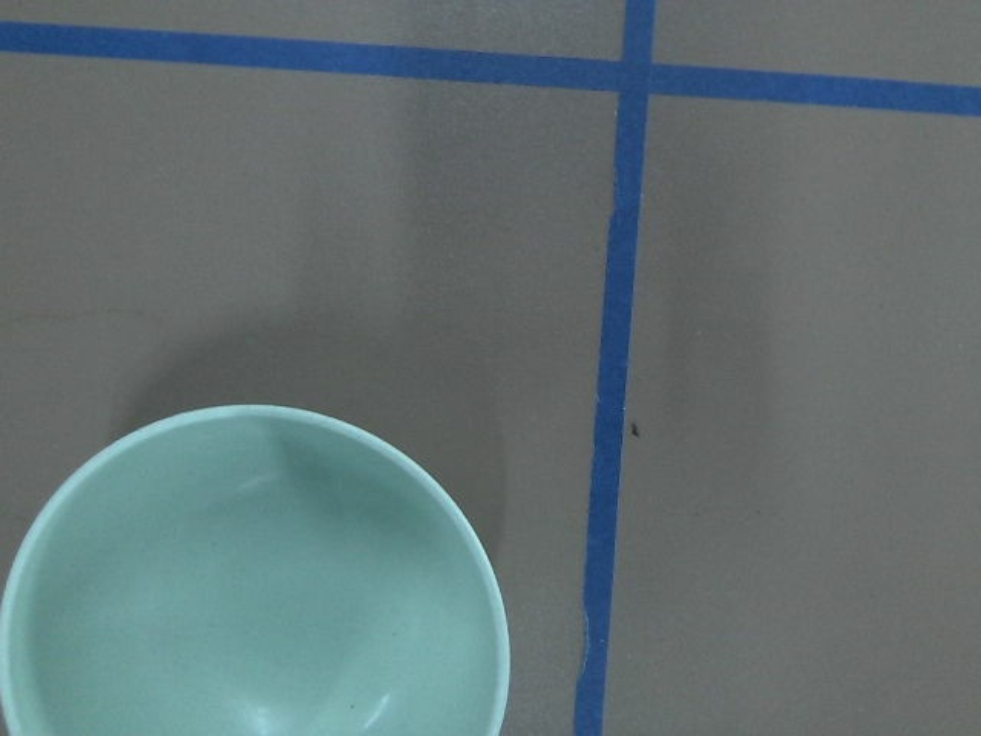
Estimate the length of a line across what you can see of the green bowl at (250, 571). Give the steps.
Real size ≈ 12.5 cm
Opposite edges: (11, 571), (491, 571)
Apparent size = 491 - 11 = 480 px
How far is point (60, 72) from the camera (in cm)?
23.5
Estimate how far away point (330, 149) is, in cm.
23.7
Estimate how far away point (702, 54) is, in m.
0.237
